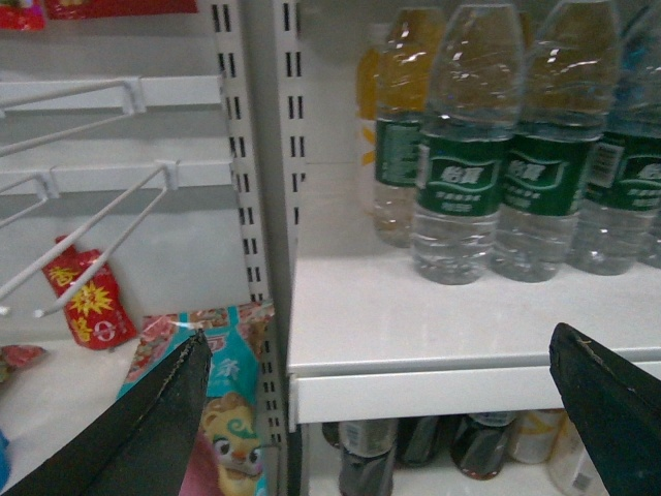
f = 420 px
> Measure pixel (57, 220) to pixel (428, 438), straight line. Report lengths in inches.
21.5
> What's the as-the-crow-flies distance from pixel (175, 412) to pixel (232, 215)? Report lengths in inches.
20.5
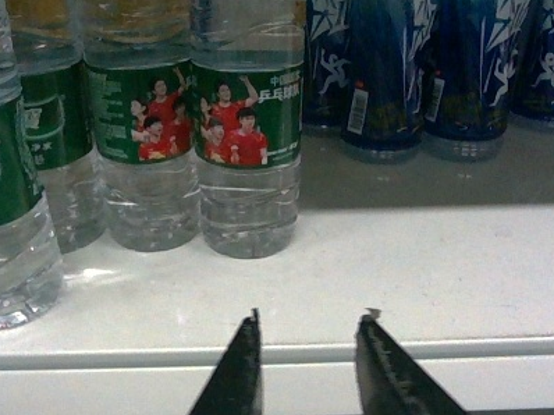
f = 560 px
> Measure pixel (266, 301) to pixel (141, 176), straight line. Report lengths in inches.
4.0
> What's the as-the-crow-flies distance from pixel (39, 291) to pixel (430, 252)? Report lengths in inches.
9.2
